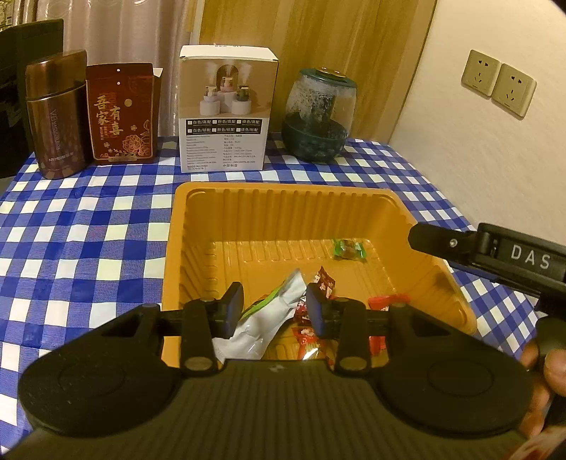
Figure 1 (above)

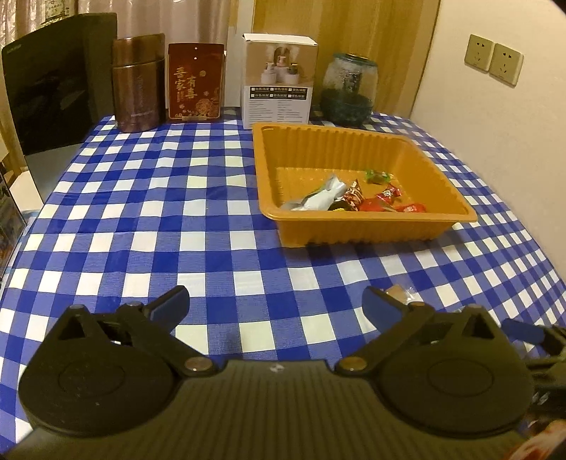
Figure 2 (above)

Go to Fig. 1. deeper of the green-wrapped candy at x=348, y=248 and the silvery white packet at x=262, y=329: green-wrapped candy
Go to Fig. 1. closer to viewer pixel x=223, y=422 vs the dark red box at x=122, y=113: pixel x=223, y=422
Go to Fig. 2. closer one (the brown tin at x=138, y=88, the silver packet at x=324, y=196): silver packet
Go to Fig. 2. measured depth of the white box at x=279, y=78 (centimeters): 44
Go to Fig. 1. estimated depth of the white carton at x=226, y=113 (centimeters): 35
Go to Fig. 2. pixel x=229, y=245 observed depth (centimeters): 28
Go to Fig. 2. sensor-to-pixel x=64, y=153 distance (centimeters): 59
